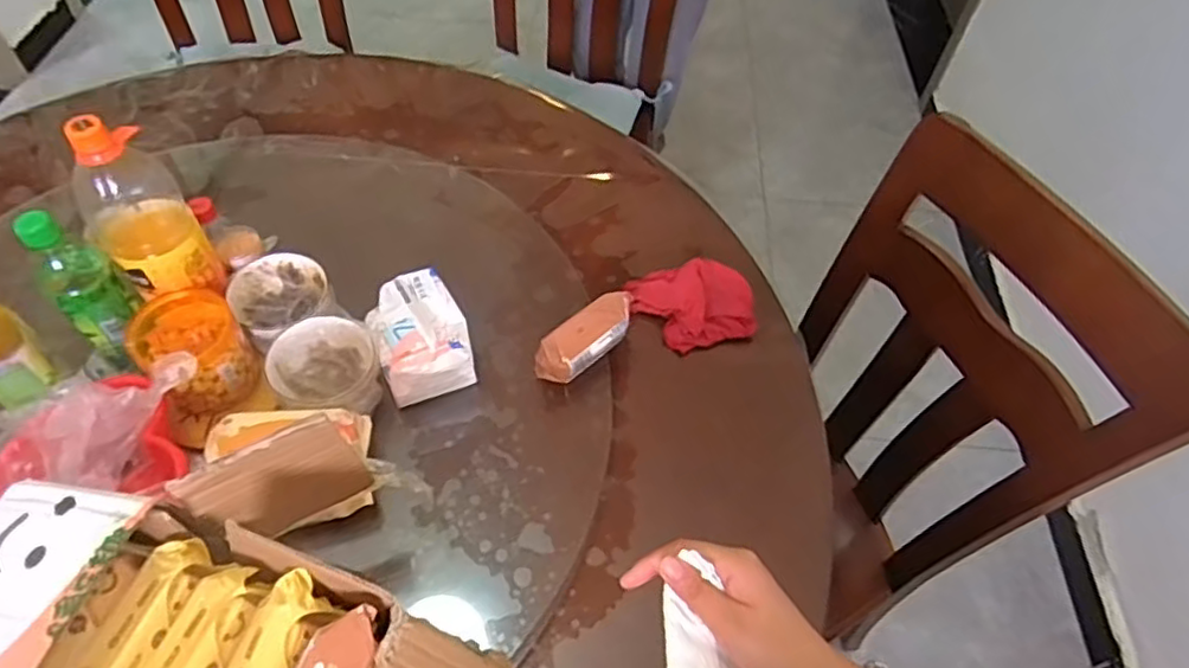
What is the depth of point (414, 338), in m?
0.772
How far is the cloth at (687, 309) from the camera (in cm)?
91.9
